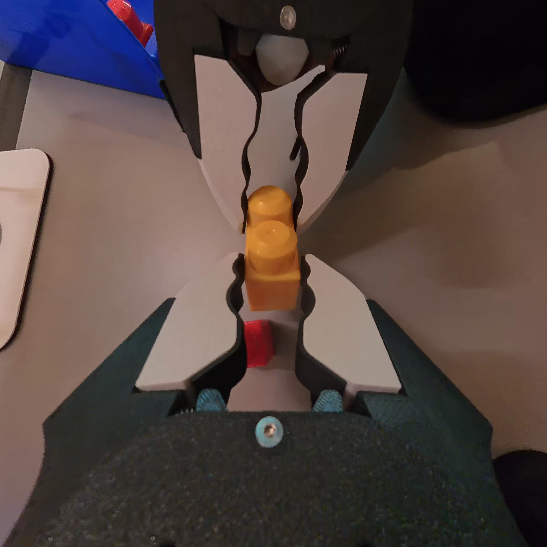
depth at the grey table at [124, 225]: 9.3 inches
depth at the blue bin at [74, 53]: 9.2 inches
depth at the white board at [17, 242]: 9.6 inches
depth at the spot at [269, 71]: 4.6 inches
depth at the red block at [257, 343]: 6.2 inches
